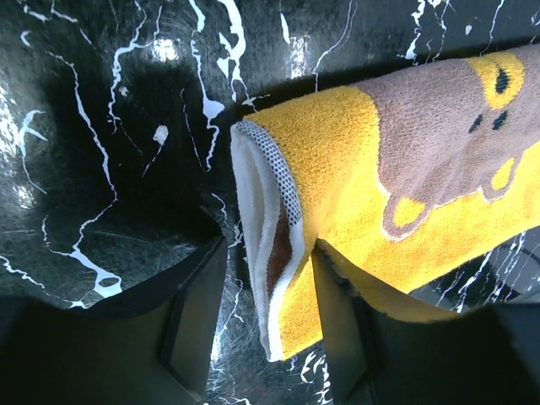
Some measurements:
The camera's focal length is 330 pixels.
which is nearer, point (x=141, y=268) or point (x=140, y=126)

point (x=140, y=126)

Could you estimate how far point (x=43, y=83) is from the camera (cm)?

9.6 cm

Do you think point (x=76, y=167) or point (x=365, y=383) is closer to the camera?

point (x=365, y=383)

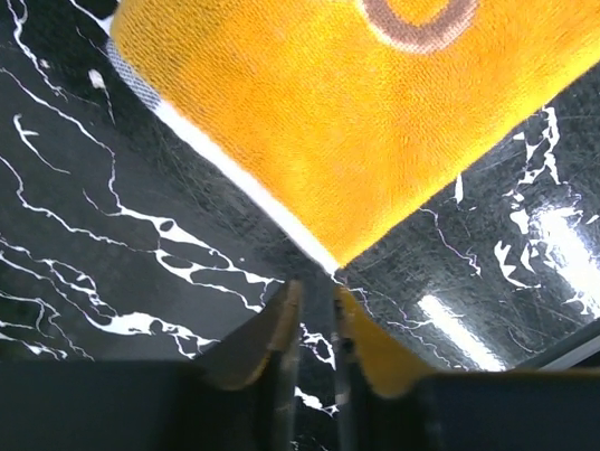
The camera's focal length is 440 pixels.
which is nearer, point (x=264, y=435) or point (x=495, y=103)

point (x=264, y=435)

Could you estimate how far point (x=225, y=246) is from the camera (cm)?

20.6 cm

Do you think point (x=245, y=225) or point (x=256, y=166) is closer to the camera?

point (x=256, y=166)

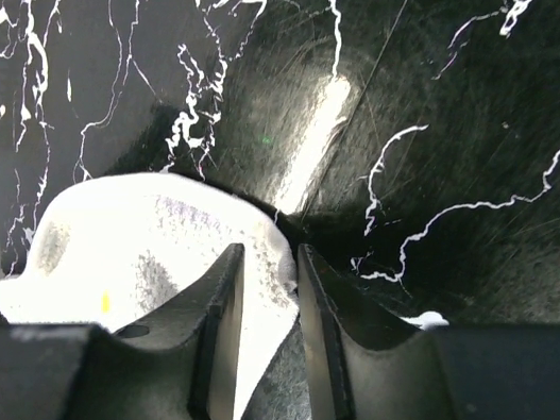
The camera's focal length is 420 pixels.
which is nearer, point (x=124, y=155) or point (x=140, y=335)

point (x=140, y=335)

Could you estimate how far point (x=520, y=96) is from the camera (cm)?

11.1 cm

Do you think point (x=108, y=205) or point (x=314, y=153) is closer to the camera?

point (x=314, y=153)

